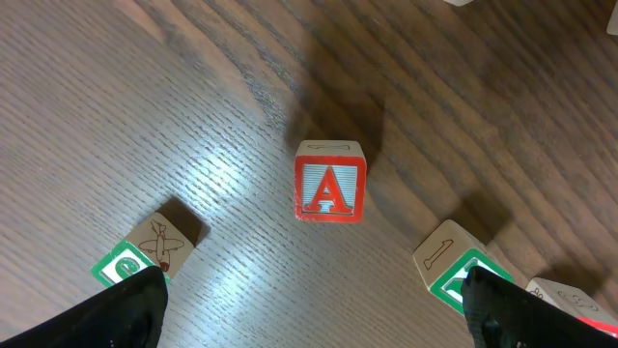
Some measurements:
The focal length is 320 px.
Which way should a wrist camera swing, left or right, to re-center its view from the cube seen at (561, 295) to the block seen at (329, 160)?
left

Scanning the photo from top to bottom, which of the block seen at (329, 160) or the cube seen at (561, 295) would you reach last?
the cube

Cutting the photo along a vertical line between the cube seen at (561, 295) and the block seen at (329, 160), which half, left or right, would the block seen at (329, 160) end up in?
left

